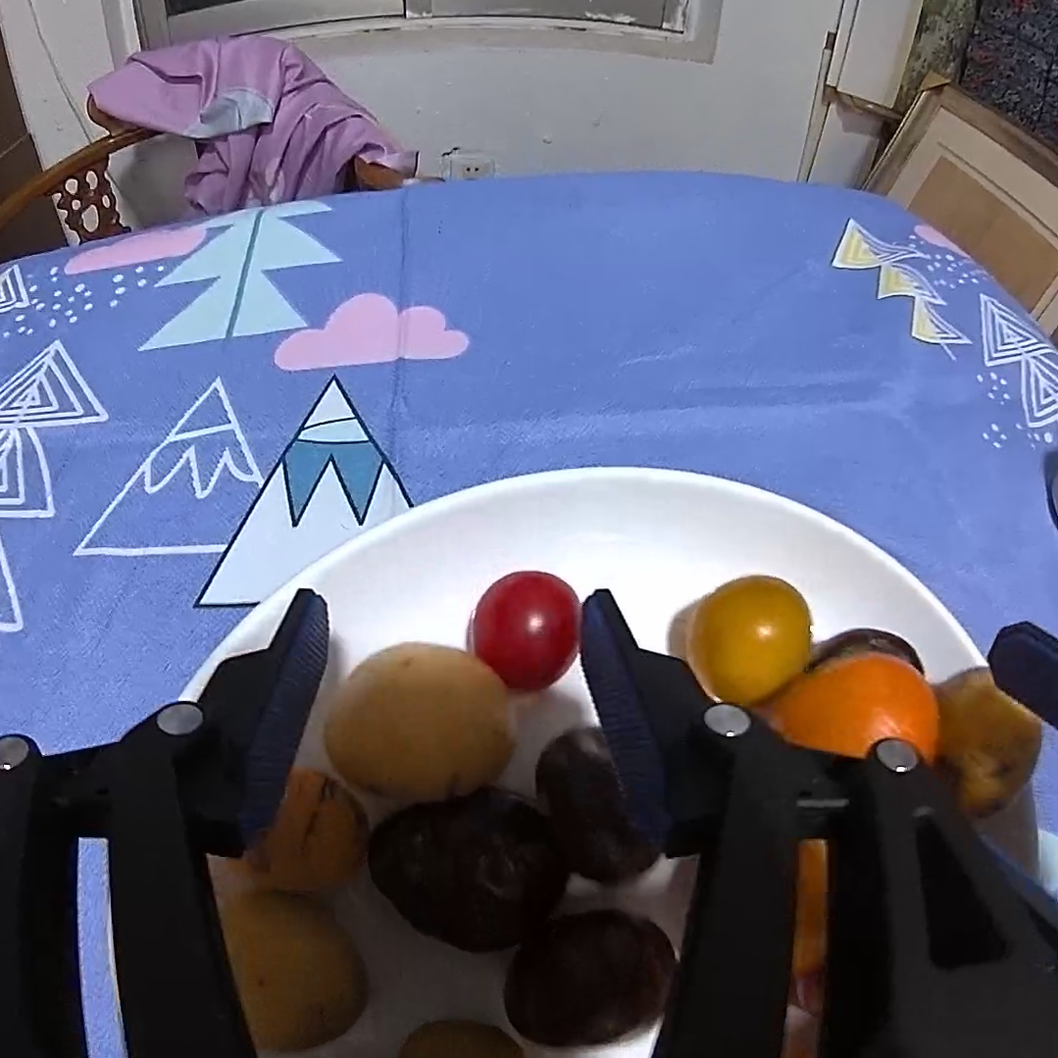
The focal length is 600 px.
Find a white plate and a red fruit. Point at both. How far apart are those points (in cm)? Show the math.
White plate: pixel (659, 537), depth ~ 17.5 cm
Red fruit: pixel (529, 613), depth ~ 15.4 cm
Gap in the image plane ~ 4.6 cm
Depth gap = 17.5 - 15.4 = 2.1 cm
Straight-line distance = sqrt(gap in the image plane**2 + depth gap**2) = sqrt(4.6**2 + 2.1**2) = 5.1 cm
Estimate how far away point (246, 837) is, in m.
0.066
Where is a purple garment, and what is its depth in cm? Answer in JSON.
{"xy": [273, 130], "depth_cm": 70.8}
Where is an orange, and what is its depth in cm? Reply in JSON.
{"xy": [844, 706], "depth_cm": 10.4}
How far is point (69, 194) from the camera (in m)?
0.722
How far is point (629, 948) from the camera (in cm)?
8.8
